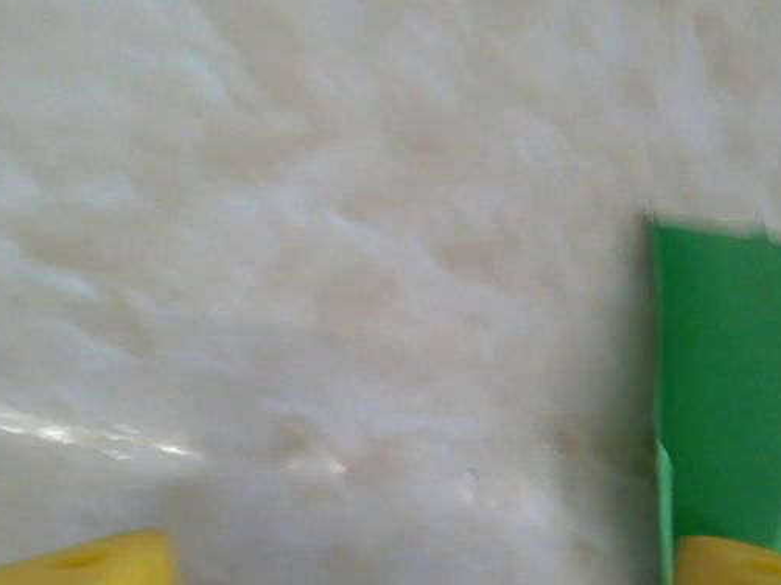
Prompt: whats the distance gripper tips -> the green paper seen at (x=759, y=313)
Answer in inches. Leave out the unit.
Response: 6.3

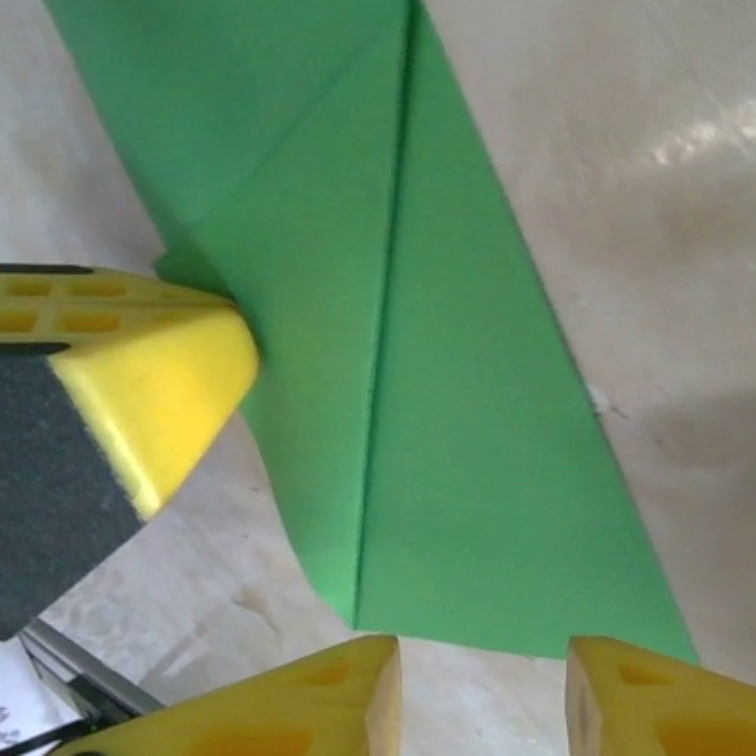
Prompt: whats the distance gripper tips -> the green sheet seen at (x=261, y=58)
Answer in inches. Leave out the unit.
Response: 3.9

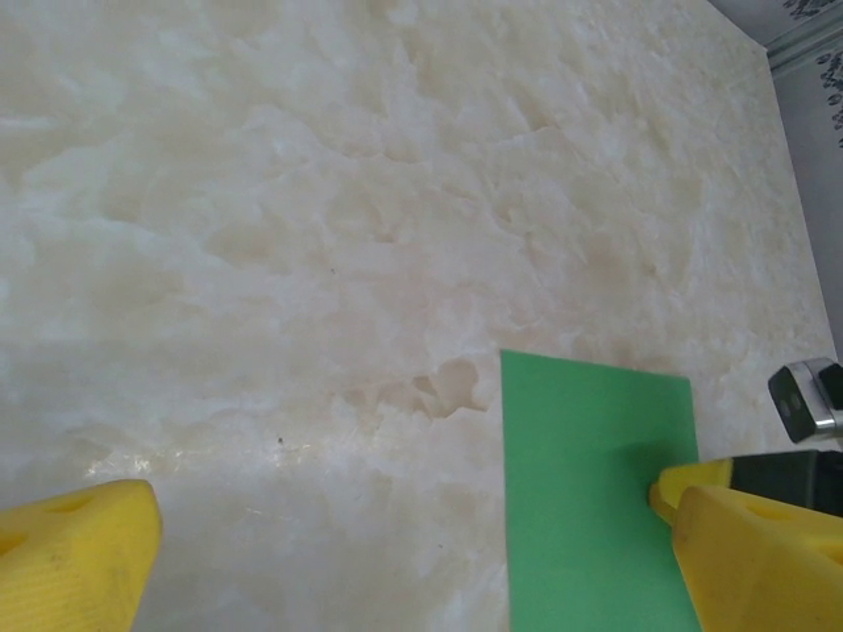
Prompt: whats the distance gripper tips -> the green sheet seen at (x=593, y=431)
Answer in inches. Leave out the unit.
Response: 9.4

